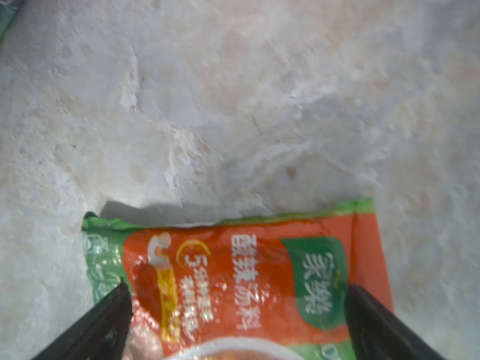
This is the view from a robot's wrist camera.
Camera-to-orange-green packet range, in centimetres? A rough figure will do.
about 10 cm
